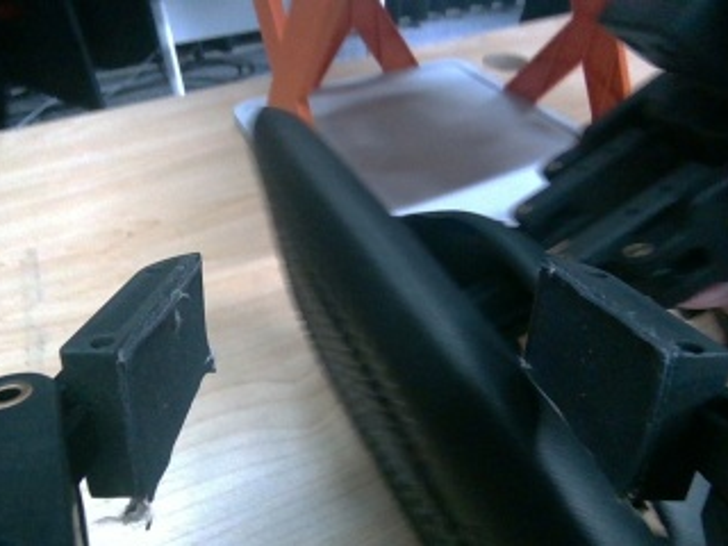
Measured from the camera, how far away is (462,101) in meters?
0.44

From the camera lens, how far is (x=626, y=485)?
76mm

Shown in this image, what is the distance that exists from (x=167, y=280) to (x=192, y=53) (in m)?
1.81

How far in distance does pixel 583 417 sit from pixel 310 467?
0.496 ft

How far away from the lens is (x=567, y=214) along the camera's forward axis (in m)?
0.18

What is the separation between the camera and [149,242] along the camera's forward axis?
313 millimetres

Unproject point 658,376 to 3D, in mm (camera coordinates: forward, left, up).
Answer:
(70, -40, -14)

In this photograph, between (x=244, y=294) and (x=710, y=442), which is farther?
(x=244, y=294)

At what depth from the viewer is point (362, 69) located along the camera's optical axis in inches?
19.18

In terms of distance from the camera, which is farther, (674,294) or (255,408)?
(255,408)

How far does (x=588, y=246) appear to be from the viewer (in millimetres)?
147

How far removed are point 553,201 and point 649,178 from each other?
2.9 cm

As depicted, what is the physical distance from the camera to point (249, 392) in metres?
0.24

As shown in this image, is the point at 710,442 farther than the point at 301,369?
No

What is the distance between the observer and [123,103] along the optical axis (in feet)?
5.09

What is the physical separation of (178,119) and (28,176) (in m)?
0.13

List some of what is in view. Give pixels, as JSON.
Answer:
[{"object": "ribbed sole", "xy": [353, 296]}]

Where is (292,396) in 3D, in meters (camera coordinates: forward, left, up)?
(0.235, 0.035, -0.060)
